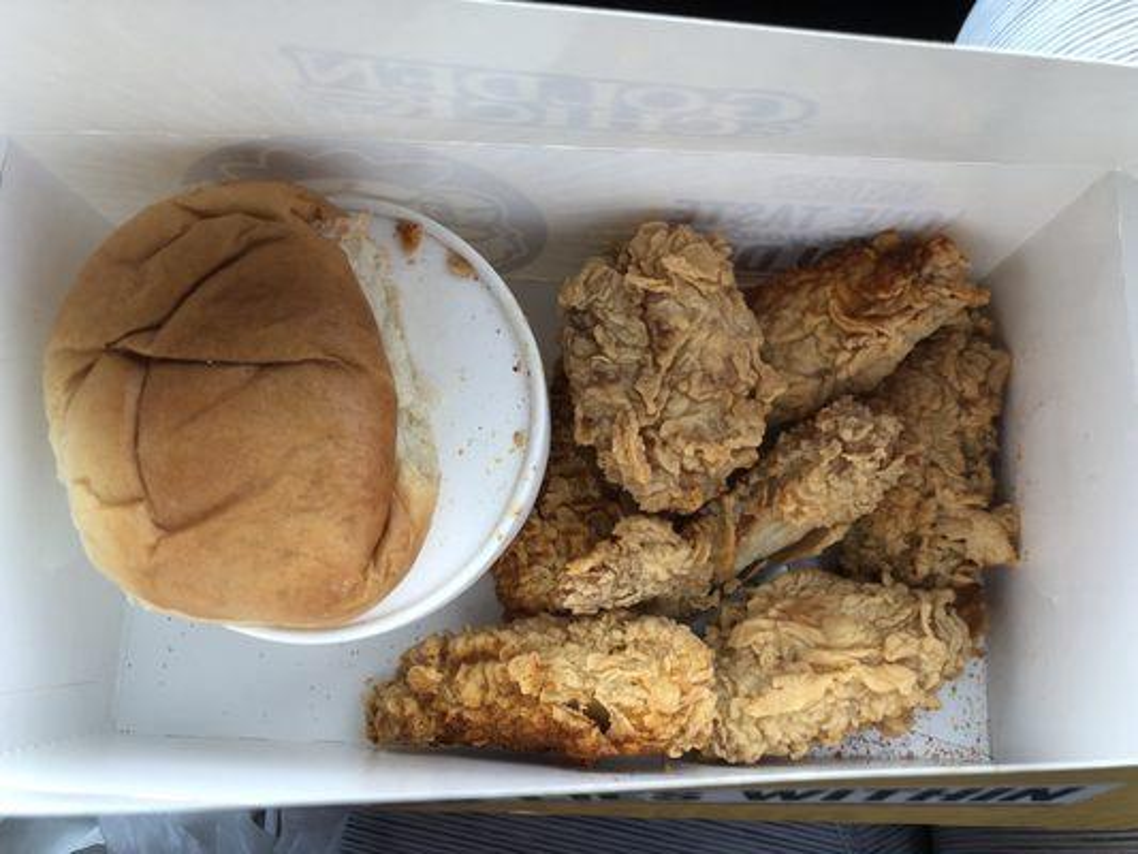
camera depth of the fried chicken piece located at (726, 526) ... 43.1 cm.
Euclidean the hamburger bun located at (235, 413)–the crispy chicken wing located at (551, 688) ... 9.5 cm.
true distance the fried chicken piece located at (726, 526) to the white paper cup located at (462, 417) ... 6.9 cm.
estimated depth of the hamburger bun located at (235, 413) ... 35.9 cm.
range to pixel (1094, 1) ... 39.7 cm.
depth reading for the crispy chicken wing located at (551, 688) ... 40.2 cm.
